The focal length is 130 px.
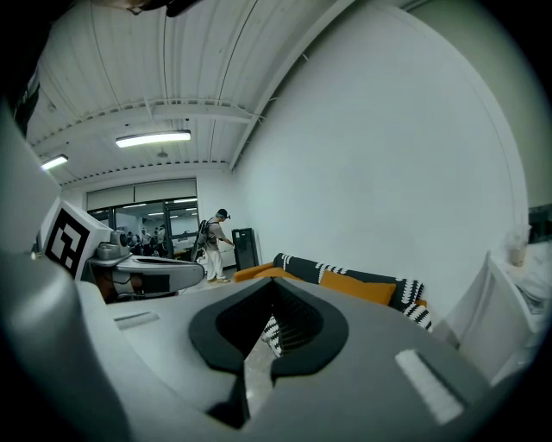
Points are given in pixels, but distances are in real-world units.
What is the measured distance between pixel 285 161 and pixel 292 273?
1.31 m

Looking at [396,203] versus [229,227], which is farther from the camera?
[229,227]

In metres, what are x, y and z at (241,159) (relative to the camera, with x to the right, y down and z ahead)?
(-0.819, -1.427, 2.887)

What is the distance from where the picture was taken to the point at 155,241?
9.234 feet

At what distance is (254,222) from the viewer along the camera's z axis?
2.57m

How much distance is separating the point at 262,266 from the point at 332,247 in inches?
41.70

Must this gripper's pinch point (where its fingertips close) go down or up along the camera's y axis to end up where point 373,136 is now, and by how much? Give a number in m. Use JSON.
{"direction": "up", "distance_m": 0.568}

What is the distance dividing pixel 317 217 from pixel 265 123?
169.9cm

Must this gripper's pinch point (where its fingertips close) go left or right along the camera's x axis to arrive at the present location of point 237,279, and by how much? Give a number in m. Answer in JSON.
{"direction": "left", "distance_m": 0.482}

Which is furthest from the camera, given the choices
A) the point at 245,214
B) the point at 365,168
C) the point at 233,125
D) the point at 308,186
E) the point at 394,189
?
the point at 245,214

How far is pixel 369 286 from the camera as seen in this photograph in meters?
0.64

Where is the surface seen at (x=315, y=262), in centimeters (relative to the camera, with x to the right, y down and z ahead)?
(38.0, 42.7, 121.1)

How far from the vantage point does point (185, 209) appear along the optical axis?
124.17 inches

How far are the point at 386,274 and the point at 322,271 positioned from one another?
52.7 centimetres

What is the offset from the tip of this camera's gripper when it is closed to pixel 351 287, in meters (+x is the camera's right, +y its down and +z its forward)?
(0.499, 0.392, 0.623)

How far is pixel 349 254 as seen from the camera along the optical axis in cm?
90.0

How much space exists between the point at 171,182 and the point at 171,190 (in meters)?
0.22

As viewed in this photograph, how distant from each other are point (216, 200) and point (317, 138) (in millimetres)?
2984

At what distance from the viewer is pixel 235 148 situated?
2763 millimetres

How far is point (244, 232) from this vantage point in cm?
256.8

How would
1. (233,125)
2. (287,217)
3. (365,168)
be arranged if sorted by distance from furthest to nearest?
(233,125) > (287,217) > (365,168)

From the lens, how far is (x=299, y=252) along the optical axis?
1.44 m

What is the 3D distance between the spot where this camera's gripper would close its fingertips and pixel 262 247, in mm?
2348

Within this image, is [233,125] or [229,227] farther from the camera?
[229,227]

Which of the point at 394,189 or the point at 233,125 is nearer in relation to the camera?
the point at 394,189

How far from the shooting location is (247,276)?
155.7 cm

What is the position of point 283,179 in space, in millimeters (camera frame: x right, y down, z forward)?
(85, -481, 1557)
